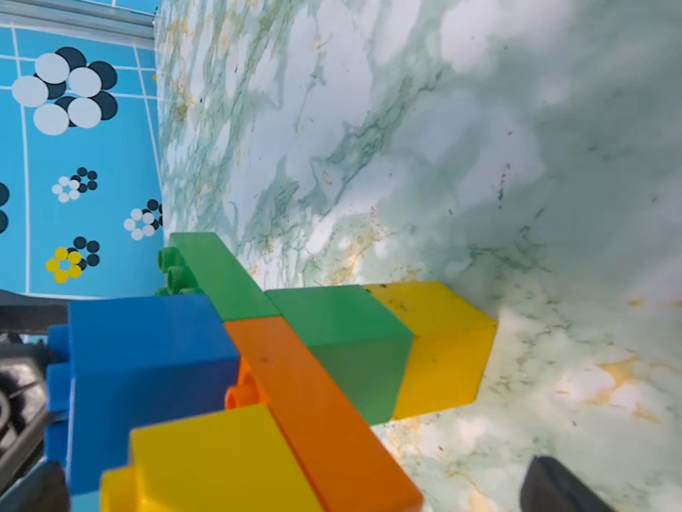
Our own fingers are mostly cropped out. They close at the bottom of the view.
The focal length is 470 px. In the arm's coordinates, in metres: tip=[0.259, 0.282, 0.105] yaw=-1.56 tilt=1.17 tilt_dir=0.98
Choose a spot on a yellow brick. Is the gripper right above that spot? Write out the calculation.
Yellow brick: pixel (217, 484)
Spot straight below the gripper: (286, 487)
Error right in the picture ≈ 0.007 m, after correcting for the viewing angle (in raw pixels, the point is left of the landing spot)
Error up in the picture ≈ 0.006 m
Picture right, in the arm's axes = (cos(yaw), sin(yaw)) = (cos(-1.56), sin(-1.56)) = (0.011, -1.000)
Picture up, in the arm's axes = (-sin(yaw), cos(yaw)) = (1.000, 0.011)
Move = error right * picture right + error up * picture up = 0.007 * (0.011, -1.000) + 0.006 * (1.000, 0.011) = (0.006, -0.007) m
New position = tip + move = (0.259, 0.282) + (0.006, -0.007) = (0.265, 0.275) m
Length of the move = sqrt(0.006^2 + (-0.007)^2) = 0.009 m
Lined up (within 0.02 m)? 0.009 < 0.02, so yes
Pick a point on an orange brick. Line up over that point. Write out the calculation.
Orange brick: pixel (318, 412)
Spot straight below the gripper: (286, 487)
Error right in the picture ≈ -0.002 m
Error up in the picture ≈ 0.012 m
Picture right, in the arm's axes = (cos(yaw), sin(yaw)) = (cos(-1.56), sin(-1.56)) = (0.011, -1.000)
Picture up, in the arm's axes = (-sin(yaw), cos(yaw)) = (1.000, 0.011)
Move = error right * picture right + error up * picture up = -0.002 * (0.011, -1.000) + 0.012 * (1.000, 0.011) = (0.012, 0.002) m
New position = tip + move = (0.259, 0.282) + (0.012, 0.002) = (0.271, 0.284) m
Length of the move = sqrt(0.012^2 + 0.002^2) = 0.012 m
Lined up before moving (within 0.02 m)? 0.012 < 0.02, so yes
